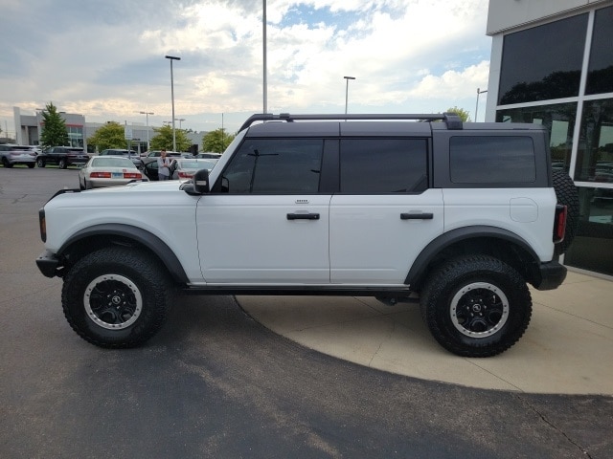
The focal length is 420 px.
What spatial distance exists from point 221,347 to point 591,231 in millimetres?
5557

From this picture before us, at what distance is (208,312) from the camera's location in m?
4.68

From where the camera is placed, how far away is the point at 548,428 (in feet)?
8.95

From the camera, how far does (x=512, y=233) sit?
11.3ft

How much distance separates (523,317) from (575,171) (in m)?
3.78

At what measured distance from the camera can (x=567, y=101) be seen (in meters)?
6.26

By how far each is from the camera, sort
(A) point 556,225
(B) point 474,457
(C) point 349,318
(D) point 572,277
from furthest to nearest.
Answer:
(D) point 572,277, (C) point 349,318, (A) point 556,225, (B) point 474,457

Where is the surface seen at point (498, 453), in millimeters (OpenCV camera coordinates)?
(1130, 1321, 2488)

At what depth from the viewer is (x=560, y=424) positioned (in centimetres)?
278

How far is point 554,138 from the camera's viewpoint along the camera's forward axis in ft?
21.7

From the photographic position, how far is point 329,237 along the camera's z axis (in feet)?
11.6

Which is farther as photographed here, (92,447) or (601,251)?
(601,251)

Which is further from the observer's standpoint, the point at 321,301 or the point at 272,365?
the point at 321,301

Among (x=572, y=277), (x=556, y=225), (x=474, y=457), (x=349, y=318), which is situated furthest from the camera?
(x=572, y=277)

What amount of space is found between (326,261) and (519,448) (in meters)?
1.85

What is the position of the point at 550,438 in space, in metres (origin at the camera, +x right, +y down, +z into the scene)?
(1.52, 1.30, 2.63)

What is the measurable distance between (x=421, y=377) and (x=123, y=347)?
8.40ft

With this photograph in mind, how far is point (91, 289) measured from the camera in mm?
3639

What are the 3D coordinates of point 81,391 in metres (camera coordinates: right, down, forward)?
(-1.63, 1.17, 3.06)

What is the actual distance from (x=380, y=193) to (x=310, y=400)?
1.70m

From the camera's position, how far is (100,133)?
63.2 meters

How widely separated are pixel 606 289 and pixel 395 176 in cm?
394

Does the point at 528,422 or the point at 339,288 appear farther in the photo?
the point at 339,288
